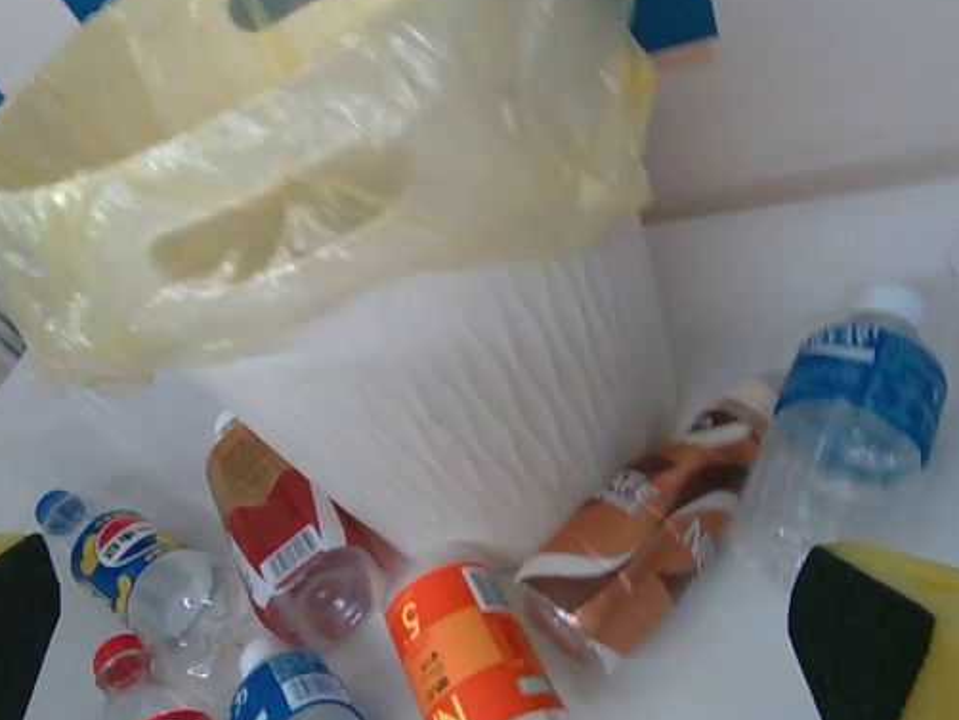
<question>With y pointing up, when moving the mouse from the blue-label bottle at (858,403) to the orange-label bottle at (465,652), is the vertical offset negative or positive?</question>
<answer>Negative</answer>
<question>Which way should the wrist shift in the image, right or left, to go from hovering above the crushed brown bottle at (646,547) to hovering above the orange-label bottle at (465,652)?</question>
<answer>Left</answer>
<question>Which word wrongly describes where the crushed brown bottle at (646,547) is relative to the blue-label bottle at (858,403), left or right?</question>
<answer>Right</answer>
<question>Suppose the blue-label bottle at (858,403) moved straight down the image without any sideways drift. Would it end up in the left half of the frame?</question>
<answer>No</answer>
